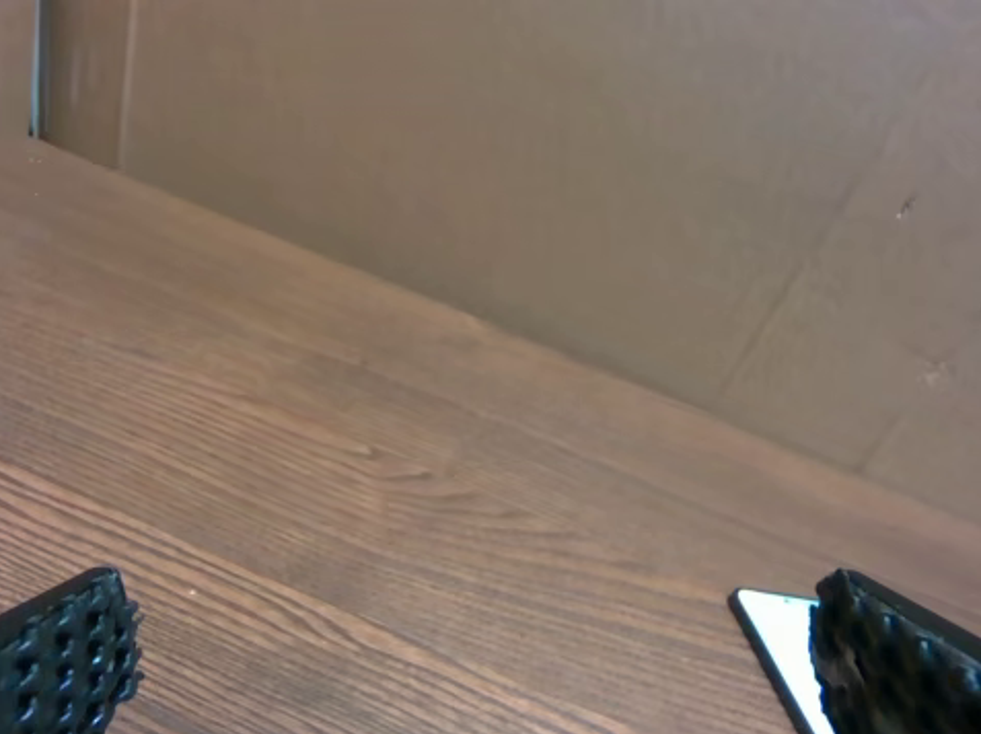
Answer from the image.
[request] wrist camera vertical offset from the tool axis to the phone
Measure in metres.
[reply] down by 0.223
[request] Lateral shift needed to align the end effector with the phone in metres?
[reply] right by 0.183
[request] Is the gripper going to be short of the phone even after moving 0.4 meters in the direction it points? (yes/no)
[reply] no
